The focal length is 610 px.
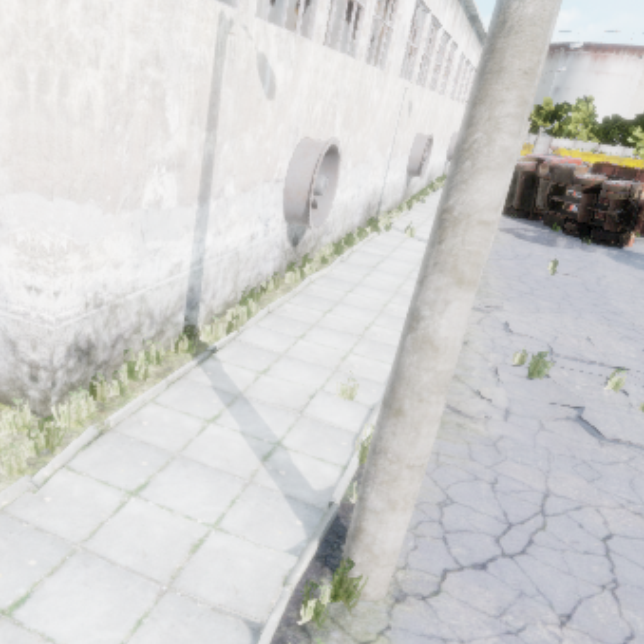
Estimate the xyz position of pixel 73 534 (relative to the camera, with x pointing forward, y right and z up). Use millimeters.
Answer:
(5657, -2507, -2144)

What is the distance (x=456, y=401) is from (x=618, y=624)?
4633mm

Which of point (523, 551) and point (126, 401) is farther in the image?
point (126, 401)

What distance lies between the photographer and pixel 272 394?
9437 millimetres

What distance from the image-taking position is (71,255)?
705 cm

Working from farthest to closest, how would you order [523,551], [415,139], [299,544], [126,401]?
[415,139] → [126,401] → [523,551] → [299,544]

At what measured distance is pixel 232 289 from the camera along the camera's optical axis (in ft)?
41.3

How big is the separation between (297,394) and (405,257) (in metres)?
12.0

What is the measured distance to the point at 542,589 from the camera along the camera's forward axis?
6.52 metres

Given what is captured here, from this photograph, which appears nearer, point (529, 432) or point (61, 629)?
point (61, 629)

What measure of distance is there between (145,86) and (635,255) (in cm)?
2574

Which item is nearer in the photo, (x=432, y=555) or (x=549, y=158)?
(x=432, y=555)

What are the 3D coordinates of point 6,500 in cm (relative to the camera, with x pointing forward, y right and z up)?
(580, -330, -187)

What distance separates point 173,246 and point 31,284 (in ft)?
9.74

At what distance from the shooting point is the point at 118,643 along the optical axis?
4.64 m

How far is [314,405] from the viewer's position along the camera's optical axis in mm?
9274

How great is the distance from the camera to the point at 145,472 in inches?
271

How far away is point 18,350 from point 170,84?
4.15 meters

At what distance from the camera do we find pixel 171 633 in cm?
486

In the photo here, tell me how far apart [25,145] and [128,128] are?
1.51 m

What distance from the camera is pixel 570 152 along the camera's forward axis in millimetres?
84038

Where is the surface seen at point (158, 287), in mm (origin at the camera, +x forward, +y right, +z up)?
(9409, -2634, 527)

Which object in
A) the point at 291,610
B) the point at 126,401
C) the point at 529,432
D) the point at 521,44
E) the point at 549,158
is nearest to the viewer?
the point at 521,44
